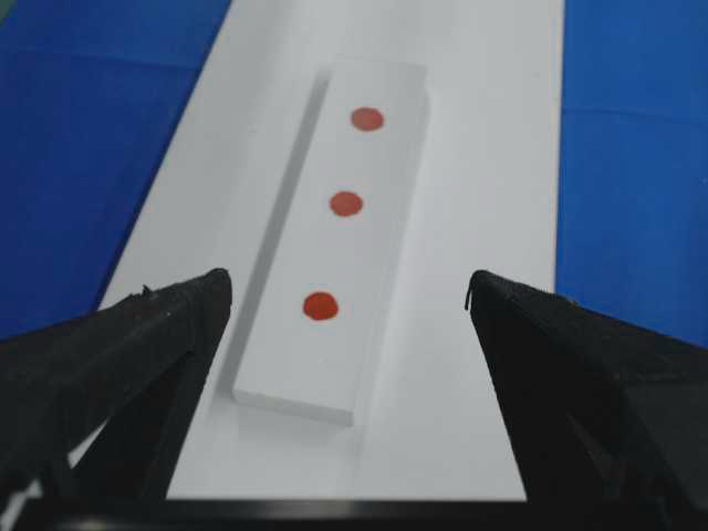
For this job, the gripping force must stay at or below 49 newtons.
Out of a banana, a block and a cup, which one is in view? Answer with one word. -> Block
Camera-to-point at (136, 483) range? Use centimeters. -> Approx. 12.4 centimeters.
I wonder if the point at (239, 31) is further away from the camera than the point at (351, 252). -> Yes.
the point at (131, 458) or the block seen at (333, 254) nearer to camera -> The point at (131, 458).
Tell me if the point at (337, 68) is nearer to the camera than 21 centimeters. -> No.
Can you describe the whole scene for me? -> A long white block with three red dots along its top lies on a white surface. Two dark gripper fingers reach in from the lower left and lower right, and there is blue material on both sides of the white surface.
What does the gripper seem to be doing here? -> Reaching to pick up a block
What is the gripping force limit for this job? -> The gripping force limit is 49 newtons.
